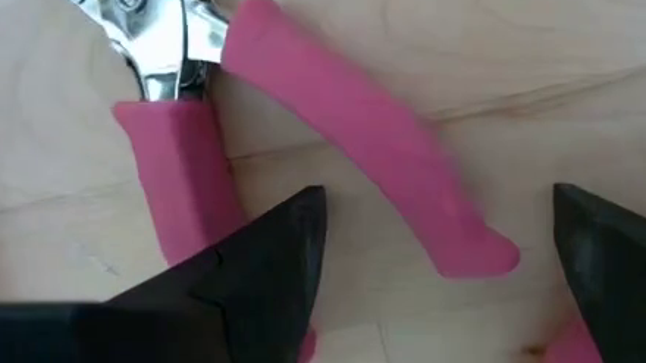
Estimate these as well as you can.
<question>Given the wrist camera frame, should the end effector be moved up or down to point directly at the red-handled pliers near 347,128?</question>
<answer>Up.</answer>
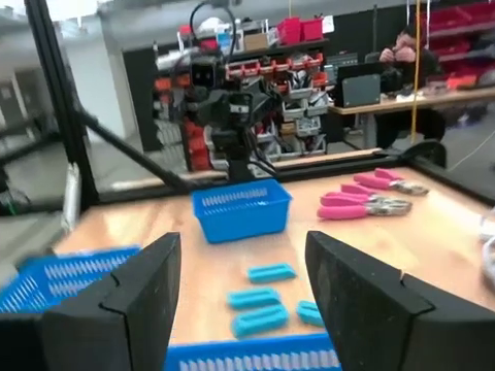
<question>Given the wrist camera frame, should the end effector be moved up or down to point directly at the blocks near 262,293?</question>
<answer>Down.</answer>
